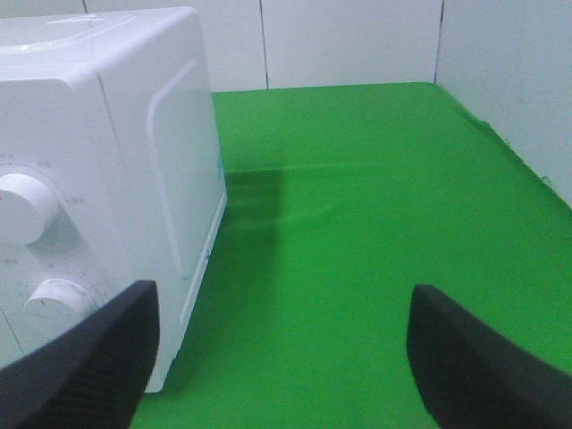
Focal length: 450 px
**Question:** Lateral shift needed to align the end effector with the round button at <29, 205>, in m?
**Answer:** 0.133m to the left

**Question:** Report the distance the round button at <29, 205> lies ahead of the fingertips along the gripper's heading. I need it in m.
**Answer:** 0.121m

